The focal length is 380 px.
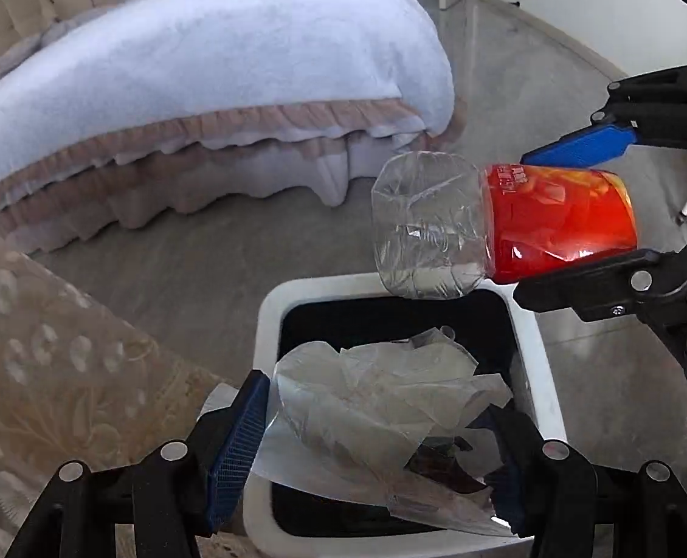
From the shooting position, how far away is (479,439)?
0.084 meters

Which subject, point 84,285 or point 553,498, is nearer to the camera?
point 553,498

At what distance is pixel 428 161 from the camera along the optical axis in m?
0.138

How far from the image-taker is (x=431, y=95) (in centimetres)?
55.3

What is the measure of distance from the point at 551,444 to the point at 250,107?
0.631 m

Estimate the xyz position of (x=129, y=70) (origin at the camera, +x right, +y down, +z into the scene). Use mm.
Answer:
(-382, -368, 506)

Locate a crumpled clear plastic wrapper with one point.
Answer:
[379, 405]

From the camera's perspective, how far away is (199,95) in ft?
1.815

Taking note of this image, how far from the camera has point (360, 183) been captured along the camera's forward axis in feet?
2.678

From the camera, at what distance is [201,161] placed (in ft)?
2.243

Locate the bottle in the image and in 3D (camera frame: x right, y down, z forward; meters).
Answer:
(506, 225), at (0.056, -0.019, 0.120)

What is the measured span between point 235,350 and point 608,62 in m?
1.899

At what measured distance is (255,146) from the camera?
65.6cm

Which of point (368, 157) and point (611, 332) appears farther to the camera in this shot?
point (368, 157)

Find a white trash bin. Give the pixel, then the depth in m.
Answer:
[534,362], 0.229 m

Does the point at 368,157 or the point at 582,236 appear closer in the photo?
the point at 582,236

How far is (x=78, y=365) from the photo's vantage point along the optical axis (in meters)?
0.191

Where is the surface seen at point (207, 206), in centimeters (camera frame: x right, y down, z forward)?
(-32.3, -17.1, 83.7)

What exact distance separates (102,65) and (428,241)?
700mm

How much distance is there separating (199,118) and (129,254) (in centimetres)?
39.3
